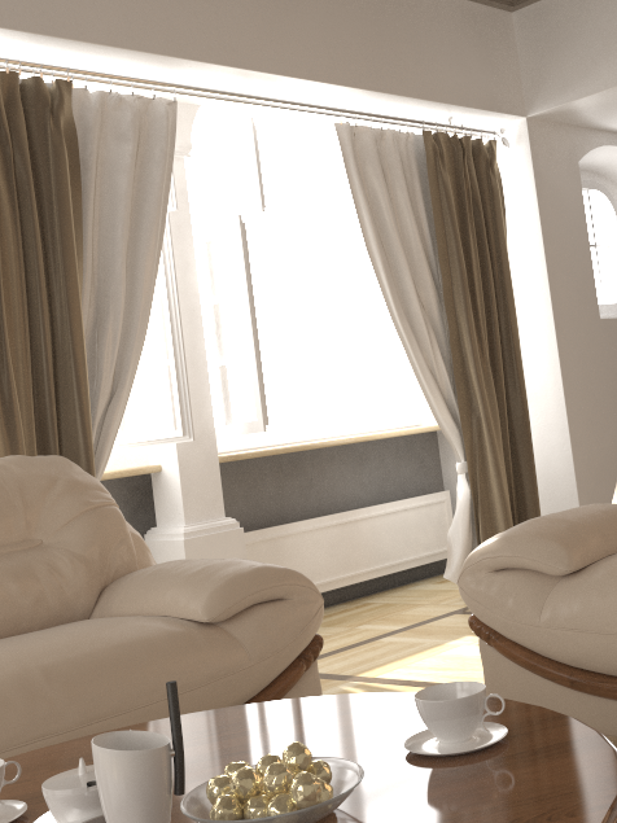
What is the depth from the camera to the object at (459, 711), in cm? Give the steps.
Opposite edges: (416, 704), (504, 704)
Real size parallel to the image plane ≈ 12.6 cm
Size in pixels = 504 - 416 = 88 px
Focal length ≈ 1150 px
Depth = focal length * real size / size in pixels = 1150 * 12.6 / 88 = 164.7 cm
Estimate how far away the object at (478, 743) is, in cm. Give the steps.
Opposite edges: (404, 746), (507, 733)
Real size parallel to the image plane ≈ 14.9 cm
Size in pixels = sqrt((507 - 404)^2 + (746 - 733)^2) = 104 px
Depth = focal length * real size / size in pixels = 1150 * 14.9 / 104 = 164.8 cm
